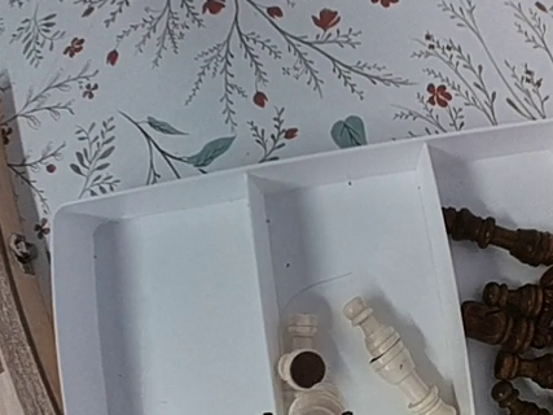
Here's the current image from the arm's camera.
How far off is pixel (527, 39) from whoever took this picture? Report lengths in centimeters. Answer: 22.0
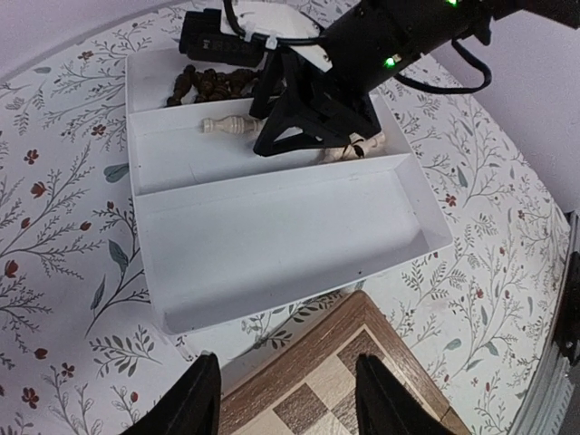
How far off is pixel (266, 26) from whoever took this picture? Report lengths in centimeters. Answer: 16.1
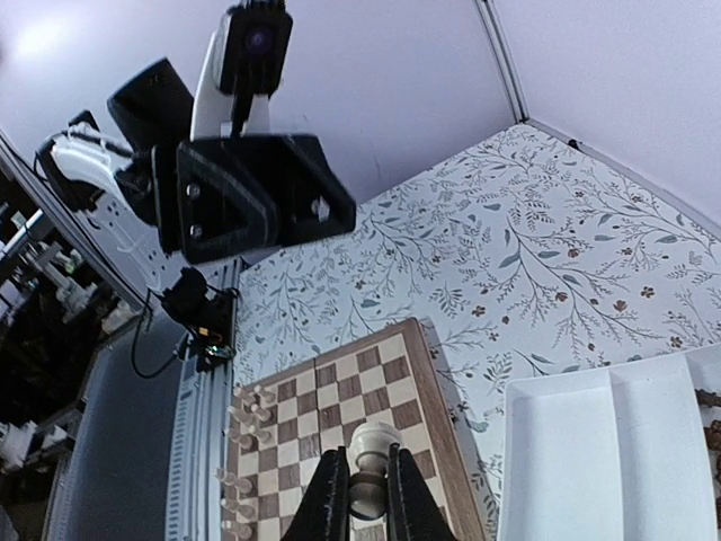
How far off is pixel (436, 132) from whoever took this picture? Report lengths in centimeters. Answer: 79.5
